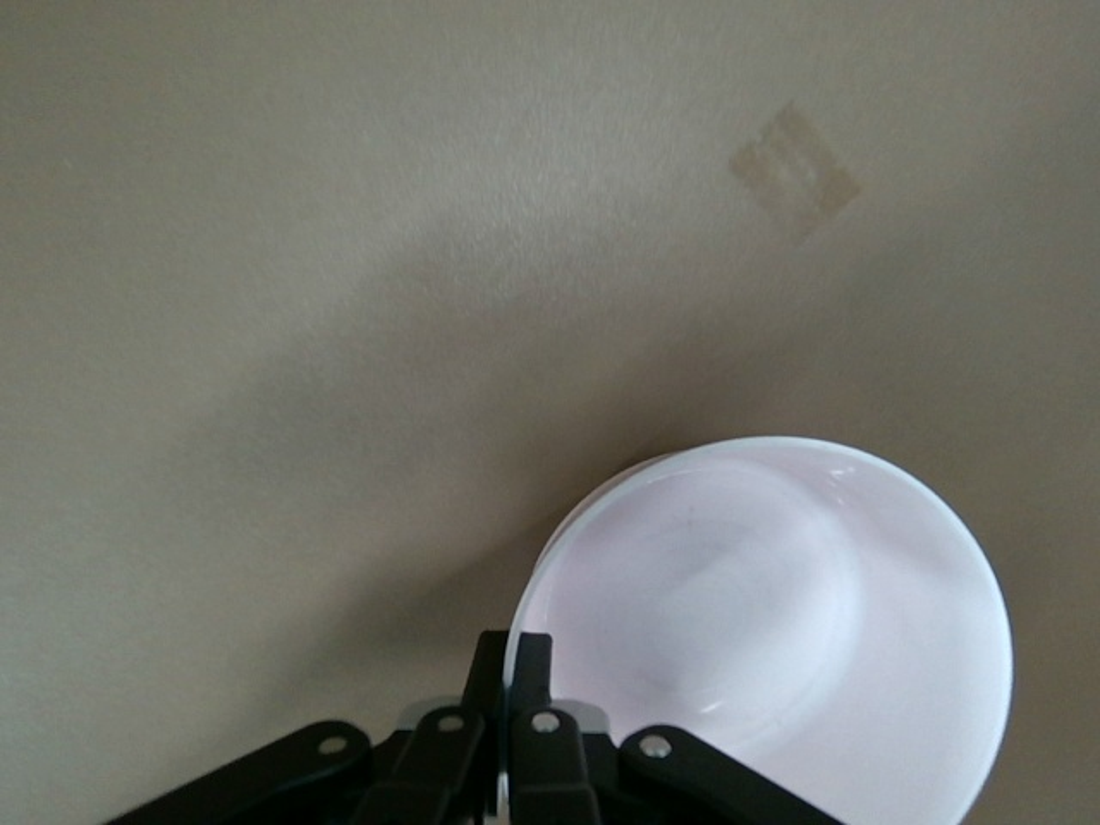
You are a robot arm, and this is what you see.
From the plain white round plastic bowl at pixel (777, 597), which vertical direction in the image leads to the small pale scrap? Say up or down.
up
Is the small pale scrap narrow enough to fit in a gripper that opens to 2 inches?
yes
